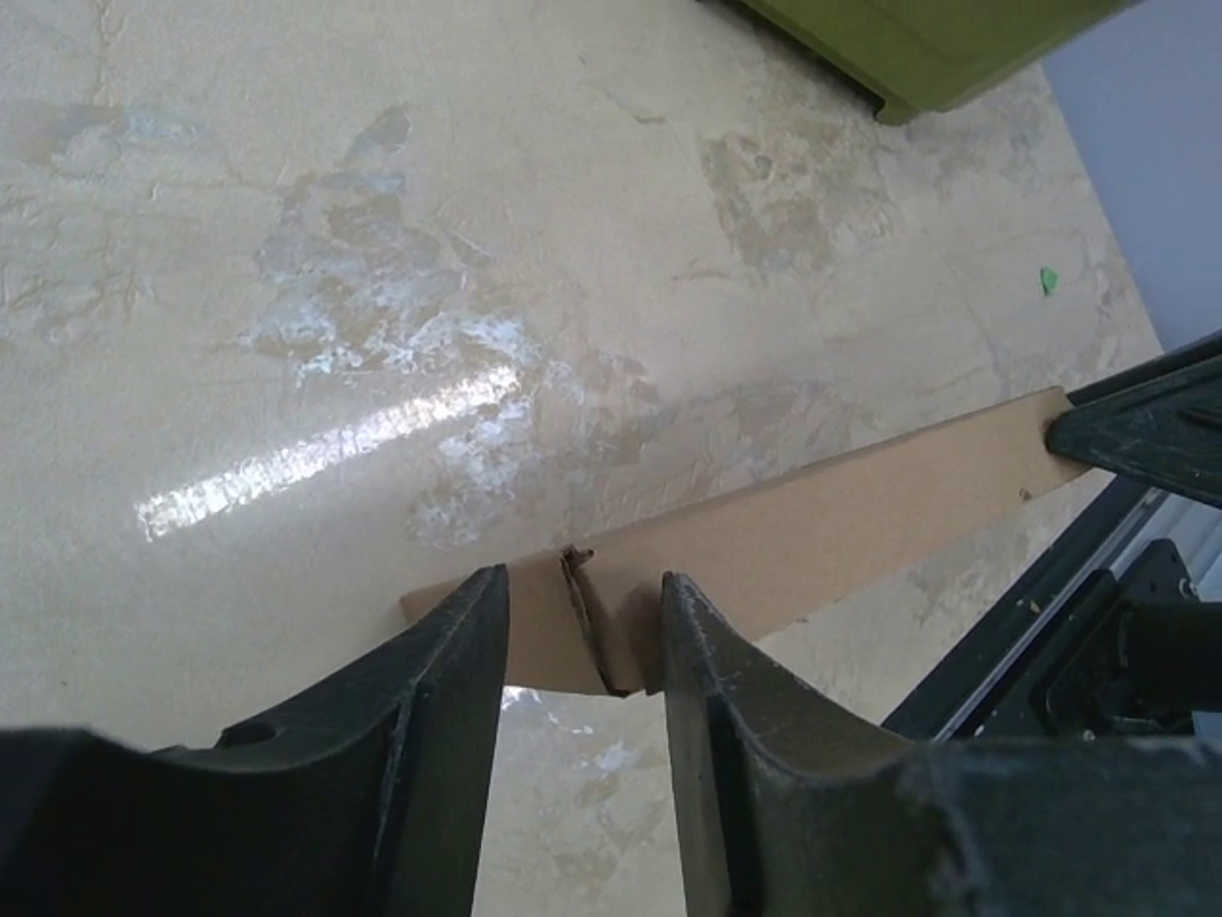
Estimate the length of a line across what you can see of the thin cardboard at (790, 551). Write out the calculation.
Real size ≈ 3.2 cm
Opposite edges: (768, 483), (811, 612)
Size in the image = √((811 - 768)² + (612 - 483)²) = 136 px
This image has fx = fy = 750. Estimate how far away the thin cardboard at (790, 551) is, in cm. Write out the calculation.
Depth = focal length × real size / size in the image = 750 × 3.2 / 136 = 17.6 cm
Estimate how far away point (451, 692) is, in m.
0.096
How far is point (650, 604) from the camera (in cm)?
15.4
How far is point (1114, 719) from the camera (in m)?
0.436
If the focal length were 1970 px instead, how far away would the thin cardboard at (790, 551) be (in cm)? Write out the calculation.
Depth = focal length × real size / size in the image = 1970 × 3.2 / 136 = 46.4 cm
